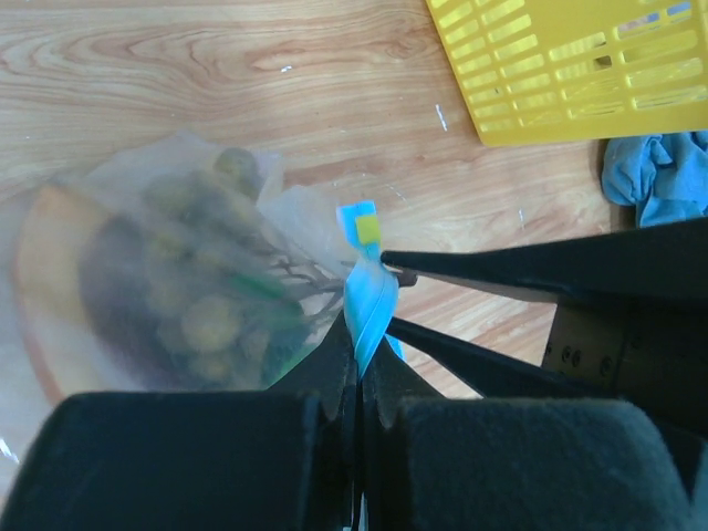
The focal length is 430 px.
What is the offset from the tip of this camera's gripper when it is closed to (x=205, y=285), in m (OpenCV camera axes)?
(-0.117, -0.006, 0.176)

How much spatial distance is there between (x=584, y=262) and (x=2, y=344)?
32.5cm

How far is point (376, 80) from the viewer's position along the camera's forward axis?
378mm

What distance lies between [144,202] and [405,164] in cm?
22.1

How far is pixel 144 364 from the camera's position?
30.9cm

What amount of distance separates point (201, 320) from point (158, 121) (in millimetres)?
145

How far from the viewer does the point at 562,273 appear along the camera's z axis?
0.125 metres

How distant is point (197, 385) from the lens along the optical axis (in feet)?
1.048

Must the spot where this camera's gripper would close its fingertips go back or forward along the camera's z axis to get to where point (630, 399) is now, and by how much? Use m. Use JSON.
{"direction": "back", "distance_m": 0.024}

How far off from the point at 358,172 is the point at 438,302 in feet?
0.489

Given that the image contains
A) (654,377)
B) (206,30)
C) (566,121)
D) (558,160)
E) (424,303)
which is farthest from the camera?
(558,160)

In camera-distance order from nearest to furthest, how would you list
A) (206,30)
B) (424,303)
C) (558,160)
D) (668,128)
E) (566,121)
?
(668,128) < (206,30) < (566,121) < (424,303) < (558,160)

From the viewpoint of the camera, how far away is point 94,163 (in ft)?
0.928

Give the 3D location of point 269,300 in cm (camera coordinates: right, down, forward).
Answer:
(-7.0, 2.4, 33.0)

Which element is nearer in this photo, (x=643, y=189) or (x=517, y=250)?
(x=517, y=250)

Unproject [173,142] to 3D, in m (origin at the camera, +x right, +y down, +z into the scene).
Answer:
(-0.133, -0.090, 0.305)

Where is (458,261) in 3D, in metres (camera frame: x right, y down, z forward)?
(0.034, -0.003, 0.150)

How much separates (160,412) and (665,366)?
0.423ft

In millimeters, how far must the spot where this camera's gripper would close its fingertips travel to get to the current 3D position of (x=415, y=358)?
281

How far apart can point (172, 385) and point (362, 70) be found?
0.298 m

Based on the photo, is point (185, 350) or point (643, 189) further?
point (643, 189)

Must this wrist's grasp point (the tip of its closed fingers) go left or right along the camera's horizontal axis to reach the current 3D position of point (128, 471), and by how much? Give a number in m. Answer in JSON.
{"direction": "left", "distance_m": 0.016}

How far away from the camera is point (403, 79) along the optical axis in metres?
0.391

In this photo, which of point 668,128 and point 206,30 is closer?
point 668,128

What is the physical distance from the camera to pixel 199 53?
30.9cm

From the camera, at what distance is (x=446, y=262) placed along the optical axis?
6.01 inches

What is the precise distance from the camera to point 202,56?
310 mm
